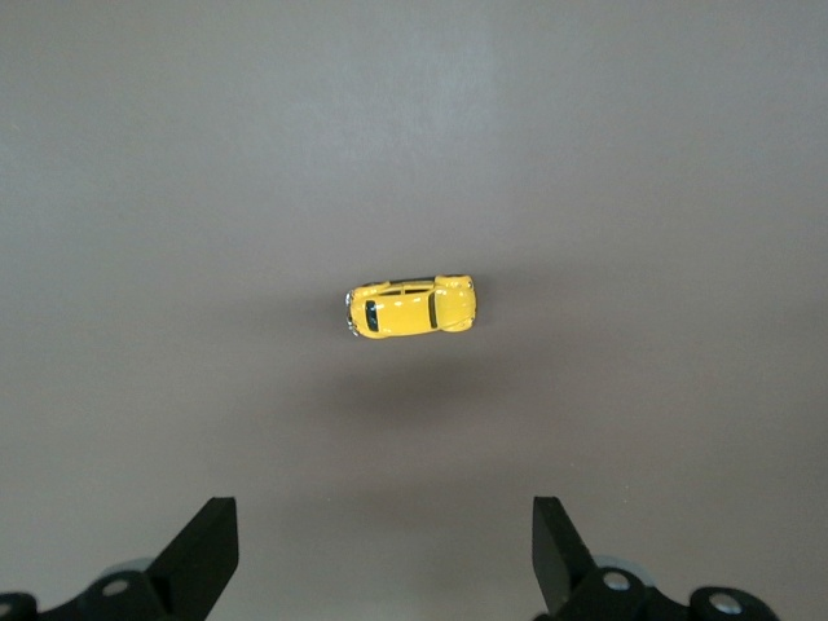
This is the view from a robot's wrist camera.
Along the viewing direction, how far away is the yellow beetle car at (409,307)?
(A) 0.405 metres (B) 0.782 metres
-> A
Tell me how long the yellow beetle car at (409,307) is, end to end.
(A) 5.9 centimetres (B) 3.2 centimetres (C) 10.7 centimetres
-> C
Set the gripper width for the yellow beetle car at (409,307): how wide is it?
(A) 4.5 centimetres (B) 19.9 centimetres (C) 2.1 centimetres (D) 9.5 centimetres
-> A
